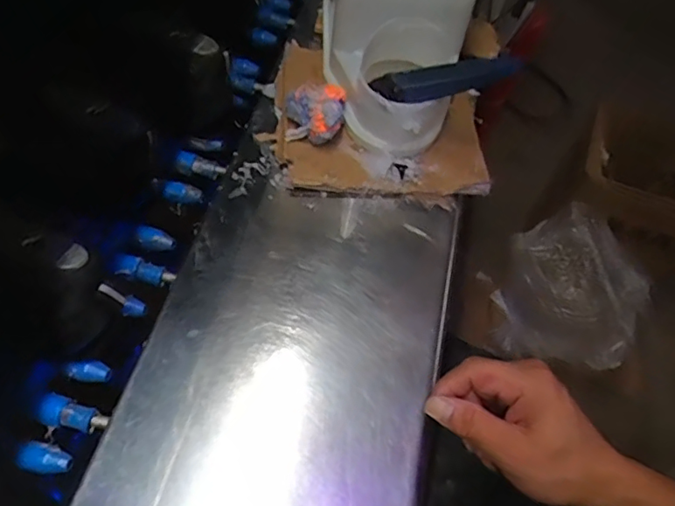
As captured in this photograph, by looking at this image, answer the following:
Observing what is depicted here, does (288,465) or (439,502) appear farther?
(439,502)

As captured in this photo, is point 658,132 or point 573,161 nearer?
point 658,132

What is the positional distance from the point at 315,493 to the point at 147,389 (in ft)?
0.475

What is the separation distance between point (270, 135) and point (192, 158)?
0.087 m

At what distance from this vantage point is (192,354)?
0.434 metres

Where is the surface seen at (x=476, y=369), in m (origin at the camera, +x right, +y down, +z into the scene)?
(0.091, 0.077, 0.380)

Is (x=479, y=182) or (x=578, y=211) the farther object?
(x=578, y=211)

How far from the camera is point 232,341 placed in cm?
44.8

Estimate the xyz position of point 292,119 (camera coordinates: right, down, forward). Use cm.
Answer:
(-4.6, -13.6, 56.9)

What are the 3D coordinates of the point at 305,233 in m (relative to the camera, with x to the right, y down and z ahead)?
(-0.030, -0.018, 0.513)

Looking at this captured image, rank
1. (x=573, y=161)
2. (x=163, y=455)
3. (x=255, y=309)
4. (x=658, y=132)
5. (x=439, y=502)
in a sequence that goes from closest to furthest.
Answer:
(x=163, y=455) < (x=255, y=309) < (x=439, y=502) < (x=658, y=132) < (x=573, y=161)

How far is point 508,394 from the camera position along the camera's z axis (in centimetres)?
37.3

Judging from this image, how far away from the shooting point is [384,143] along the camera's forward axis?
552mm

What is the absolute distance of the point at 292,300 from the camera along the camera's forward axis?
475 millimetres

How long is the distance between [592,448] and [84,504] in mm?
331

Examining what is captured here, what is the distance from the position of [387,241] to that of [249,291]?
0.133m

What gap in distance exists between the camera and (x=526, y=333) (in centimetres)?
117.1

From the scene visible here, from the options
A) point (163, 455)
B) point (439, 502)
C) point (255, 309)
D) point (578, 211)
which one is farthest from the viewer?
point (578, 211)

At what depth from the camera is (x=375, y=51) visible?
1.815 feet

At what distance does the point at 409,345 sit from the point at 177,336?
7.32 inches

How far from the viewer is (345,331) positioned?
0.461 meters

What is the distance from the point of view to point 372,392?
1.415ft

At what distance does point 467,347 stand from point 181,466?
1.617 feet
